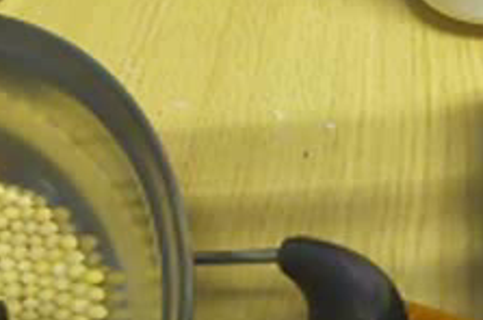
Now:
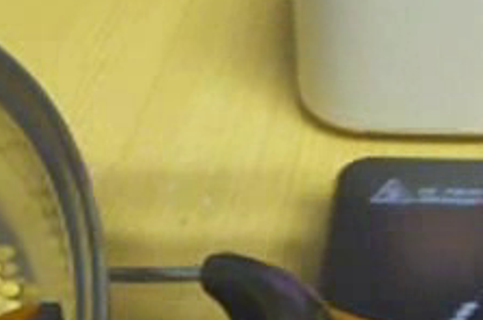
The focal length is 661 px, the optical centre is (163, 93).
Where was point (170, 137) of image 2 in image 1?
[264, 59]
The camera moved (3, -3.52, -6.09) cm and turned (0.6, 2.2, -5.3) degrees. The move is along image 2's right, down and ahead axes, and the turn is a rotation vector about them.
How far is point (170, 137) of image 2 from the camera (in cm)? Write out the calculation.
Match in image 1: (264, 59)
Lens distortion: too large to triangulate
Depth by eye ≈ 33.3 cm
